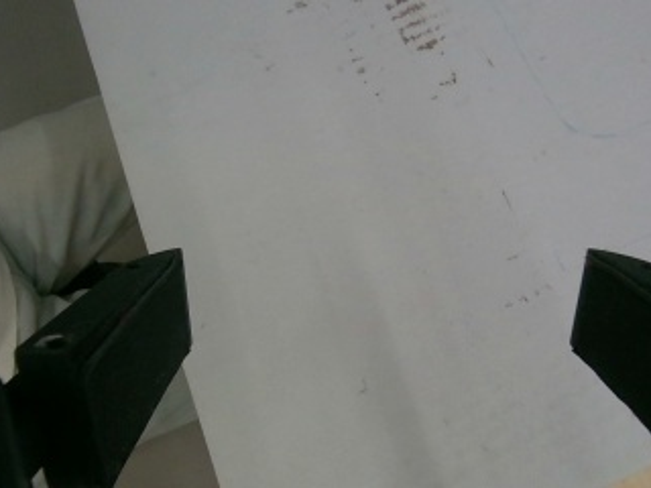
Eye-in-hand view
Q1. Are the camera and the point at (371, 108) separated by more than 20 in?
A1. Nope

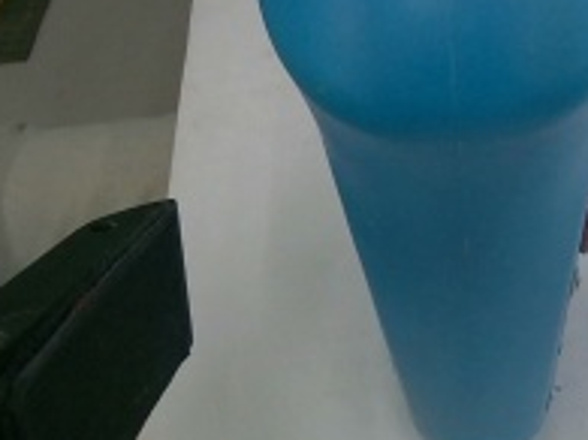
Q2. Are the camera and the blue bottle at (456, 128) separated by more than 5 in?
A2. Nope

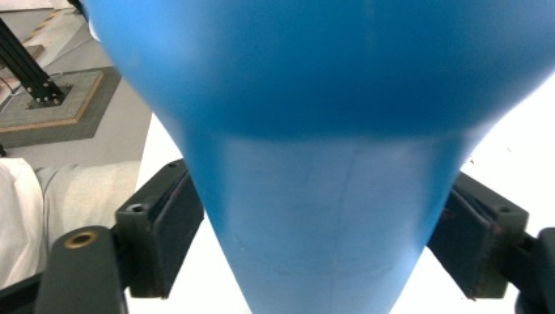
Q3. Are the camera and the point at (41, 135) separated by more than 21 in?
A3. Yep

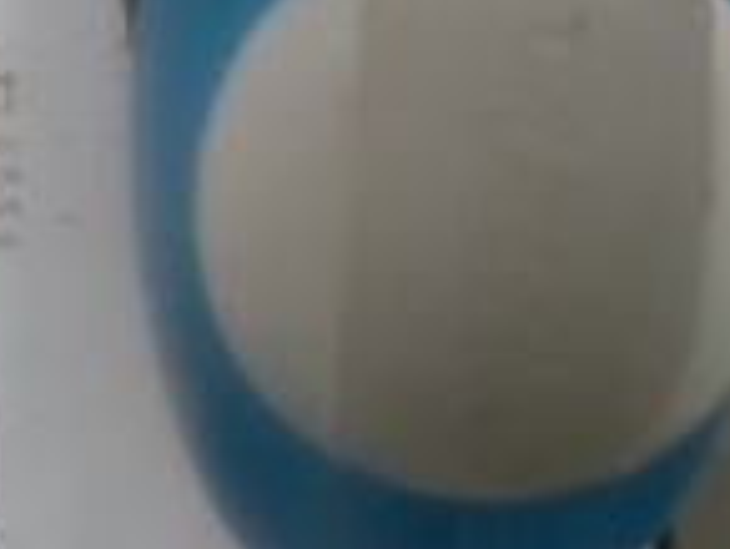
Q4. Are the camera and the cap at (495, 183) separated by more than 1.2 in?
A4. Yep

